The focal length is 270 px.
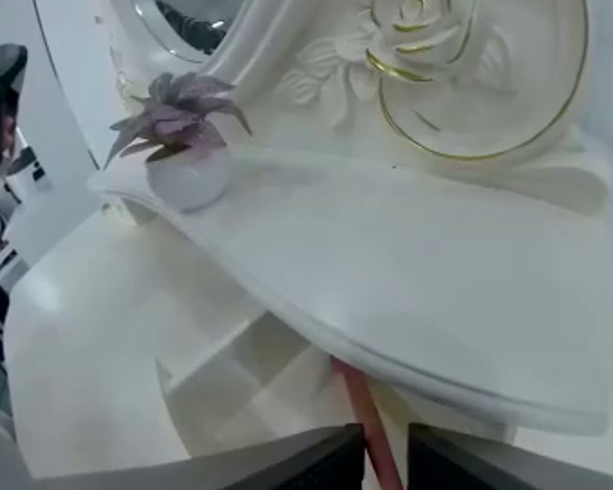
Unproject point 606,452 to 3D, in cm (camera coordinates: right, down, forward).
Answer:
(18.1, 13.2, 7.1)

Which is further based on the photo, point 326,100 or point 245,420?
point 326,100

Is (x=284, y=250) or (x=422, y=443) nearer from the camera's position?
(x=422, y=443)

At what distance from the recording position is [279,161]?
22.5 centimetres

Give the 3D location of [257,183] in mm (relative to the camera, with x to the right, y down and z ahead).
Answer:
(-36, -45, 205)

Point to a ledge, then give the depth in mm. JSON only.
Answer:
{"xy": [425, 290], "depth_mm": 101}

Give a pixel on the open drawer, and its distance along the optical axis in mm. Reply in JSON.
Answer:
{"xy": [219, 362], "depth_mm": 141}

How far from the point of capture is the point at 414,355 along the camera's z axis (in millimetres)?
81

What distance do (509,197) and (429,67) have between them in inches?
3.40

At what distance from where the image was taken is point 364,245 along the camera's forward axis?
131mm

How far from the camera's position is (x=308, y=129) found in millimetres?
217

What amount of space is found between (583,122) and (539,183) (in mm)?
42

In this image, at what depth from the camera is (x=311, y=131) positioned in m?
0.22

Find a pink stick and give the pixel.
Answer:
(360, 400)

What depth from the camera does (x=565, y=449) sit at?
3.45 inches

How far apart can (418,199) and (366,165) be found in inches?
2.19

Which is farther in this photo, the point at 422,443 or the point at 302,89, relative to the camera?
the point at 302,89

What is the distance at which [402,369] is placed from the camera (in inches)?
3.13

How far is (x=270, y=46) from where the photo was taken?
192 mm

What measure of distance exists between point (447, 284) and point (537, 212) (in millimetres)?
80
